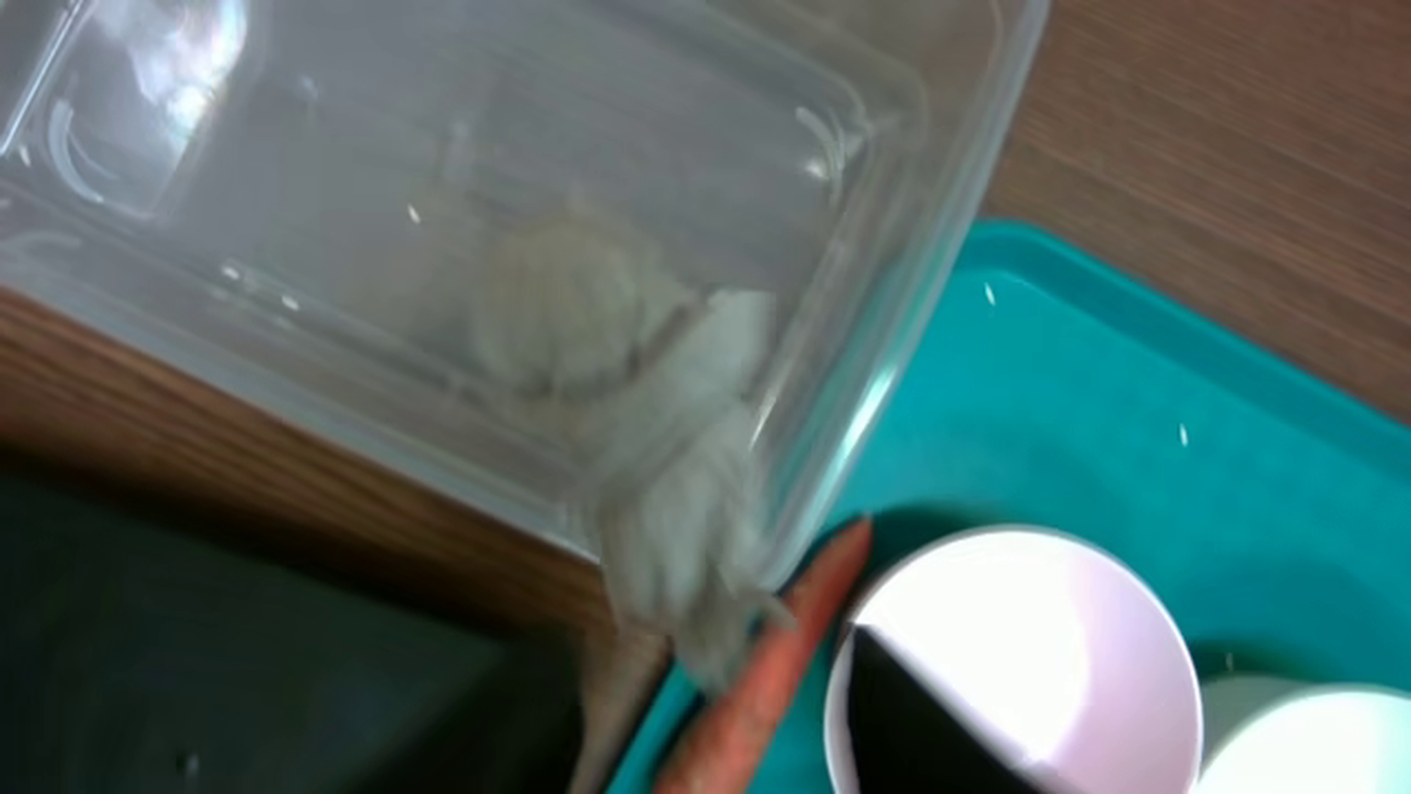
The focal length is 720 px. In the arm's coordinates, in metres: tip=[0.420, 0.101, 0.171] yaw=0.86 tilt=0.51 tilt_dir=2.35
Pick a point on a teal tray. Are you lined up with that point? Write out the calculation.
Teal tray: at (1090, 417)
Spot straight below the gripper: (683, 514)
Error right in the picture ≈ 0.155 m
Error up in the picture ≈ 0.036 m
Picture right, in the arm's axes = (cos(yaw), sin(yaw)) = (cos(0.86), sin(0.86)) = (0.652, 0.758)
Picture up, in the arm's axes = (-sin(yaw), cos(yaw)) = (-0.758, 0.652)
Move = error right × picture right + error up × picture up = 0.155 × (0.652, 0.758) + 0.036 × (-0.758, 0.652) = (0.074, 0.141) m
New position = tip + move = (0.420, 0.101) + (0.074, 0.141) = (0.494, 0.242) m
Length of the move = √(0.074² + 0.141²) = 0.159 m
Lined up (within 0.02 m)? 0.159 ≥ 0.02, so no
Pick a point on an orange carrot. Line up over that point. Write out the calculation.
Orange carrot: at (717, 753)
Spot straight below the gripper: (683, 514)
Error right in the picture ≈ 0.012 m
Error up in the picture ≈ -0.077 m
Picture right, in the arm's axes = (cos(yaw), sin(yaw)) = (cos(0.86), sin(0.86)) = (0.652, 0.758)
Picture up, in the arm's axes = (-sin(yaw), cos(yaw)) = (-0.758, 0.652)
Move = error right × picture right + error up × picture up = 0.012 × (0.652, 0.758) + (-0.077) × (-0.758, 0.652) = (0.066, -0.041) m
New position = tip + move = (0.420, 0.101) + (0.066, -0.041) = (0.486, 0.060) m
Length of the move = √(0.066² + (-0.041)²) = 0.078 m
Lined up before moving (within 0.02 m)? 0.078 ≥ 0.02, so no
